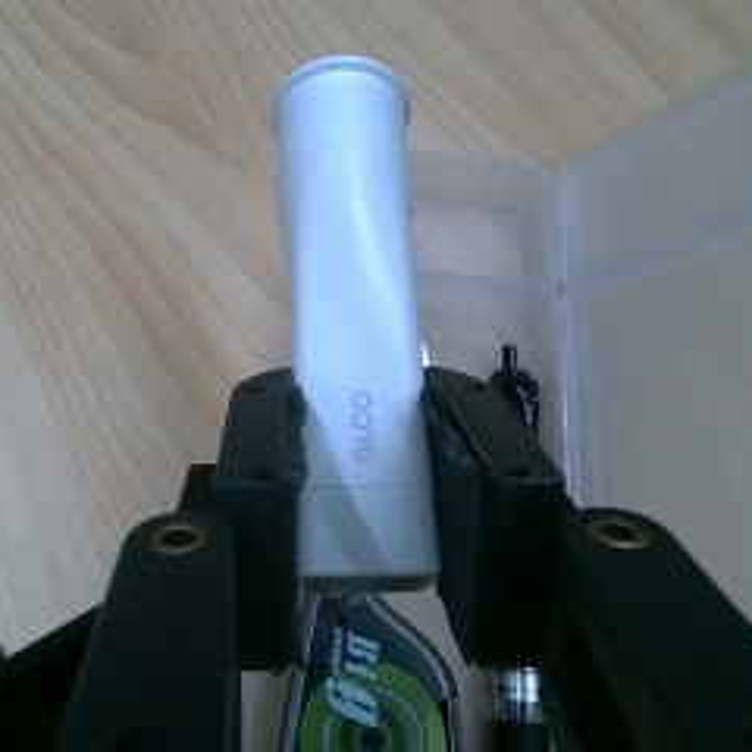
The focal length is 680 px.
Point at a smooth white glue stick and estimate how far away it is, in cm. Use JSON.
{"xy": [343, 101], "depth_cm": 9.7}
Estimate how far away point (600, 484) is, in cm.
18.4
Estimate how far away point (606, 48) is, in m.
0.251
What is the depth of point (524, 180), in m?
0.216
